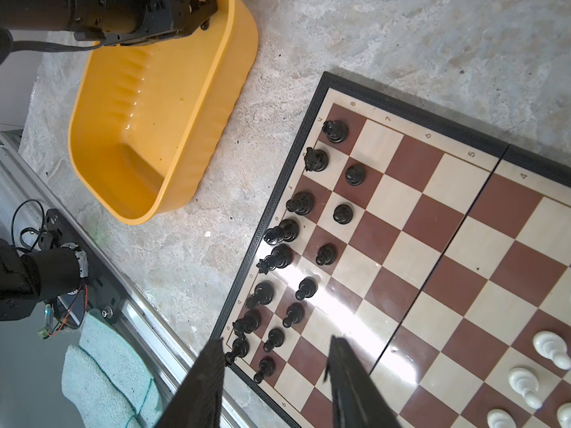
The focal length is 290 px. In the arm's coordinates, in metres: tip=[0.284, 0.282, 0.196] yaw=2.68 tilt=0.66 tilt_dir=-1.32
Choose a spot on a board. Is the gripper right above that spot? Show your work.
Board: at (474, 236)
Going straight down, the gripper lands at: (359, 258)
Gap right in the image: about 0.080 m
Gap up in the image: about 0.022 m
Image right, in the arm's axes = (cos(yaw), sin(yaw)) = (cos(2.68), sin(2.68)) = (-0.895, 0.445)
Image up, in the arm's axes = (-sin(yaw), cos(yaw)) = (-0.445, -0.895)
Move = gap right * image right + gap up * image up = 0.080 * (-0.895, 0.445) + 0.022 * (-0.445, -0.895) = (-0.081, 0.016) m
Goal = tip + move = (0.284, 0.282) + (-0.081, 0.016) = (0.203, 0.298) m
Length of the move = sqrt((-0.081)^2 + 0.016^2) = 0.083 m
Lined up (within 0.02 m)? 0.083 >= 0.02, so no
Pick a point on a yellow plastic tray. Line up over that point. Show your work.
Yellow plastic tray: at (157, 95)
Going straight down, the gripper lands at: (359, 258)
Gap right in the image: about -0.242 m
Gap up in the image: about 0.165 m
Image right, in the arm's axes = (cos(yaw), sin(yaw)) = (cos(2.68), sin(2.68)) = (-0.895, 0.445)
Image up, in the arm's axes = (-sin(yaw), cos(yaw)) = (-0.445, -0.895)
Move = gap right * image right + gap up * image up = -0.242 * (-0.895, 0.445) + 0.165 * (-0.445, -0.895) = (0.143, -0.255) m
Goal = tip + move = (0.284, 0.282) + (0.143, -0.255) = (0.427, 0.027) m
Length of the move = sqrt(0.143^2 + (-0.255)^2) = 0.292 m
Lined up before the move (within 0.02 m)? 0.292 >= 0.02, so no
